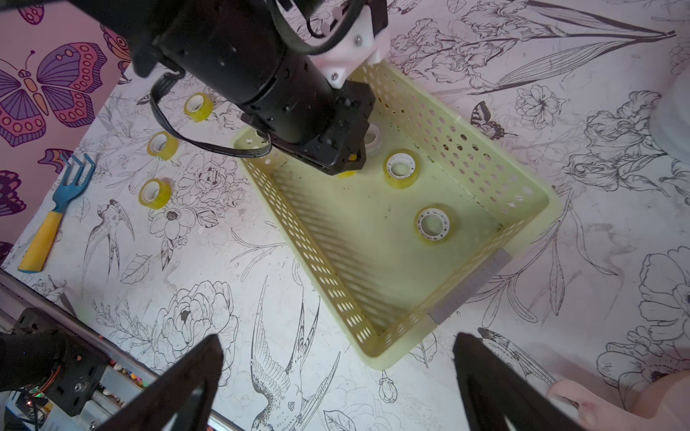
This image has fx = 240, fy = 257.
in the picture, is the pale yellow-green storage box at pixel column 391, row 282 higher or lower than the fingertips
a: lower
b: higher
b
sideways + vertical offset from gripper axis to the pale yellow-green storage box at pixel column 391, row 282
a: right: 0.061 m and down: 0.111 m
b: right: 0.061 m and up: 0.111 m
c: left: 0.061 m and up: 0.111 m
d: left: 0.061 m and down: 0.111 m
a
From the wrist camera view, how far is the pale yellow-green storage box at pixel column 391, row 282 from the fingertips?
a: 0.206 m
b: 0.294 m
a
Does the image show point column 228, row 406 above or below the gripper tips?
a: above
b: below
b
